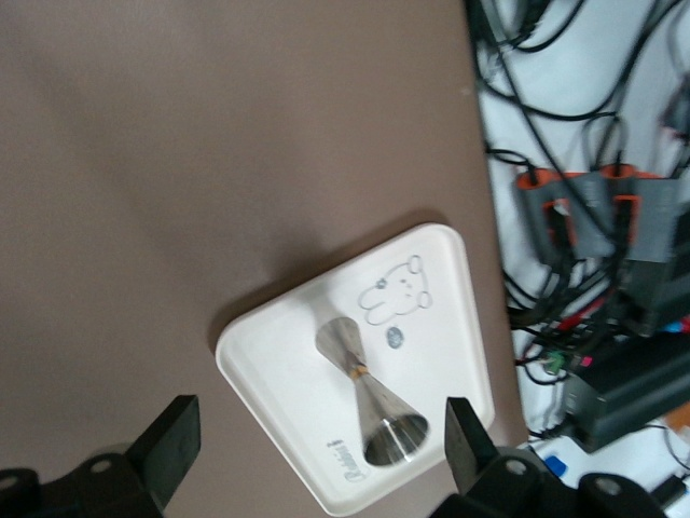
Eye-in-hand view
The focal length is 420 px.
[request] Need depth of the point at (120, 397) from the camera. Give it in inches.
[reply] About 12.3 in
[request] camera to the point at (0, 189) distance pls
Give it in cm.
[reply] About 22.7 cm
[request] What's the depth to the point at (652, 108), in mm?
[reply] About 394 mm
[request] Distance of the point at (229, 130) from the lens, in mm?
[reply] About 257 mm
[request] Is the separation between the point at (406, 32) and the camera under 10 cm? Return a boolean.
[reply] False
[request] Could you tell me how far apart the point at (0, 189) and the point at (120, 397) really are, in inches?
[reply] About 6.5 in
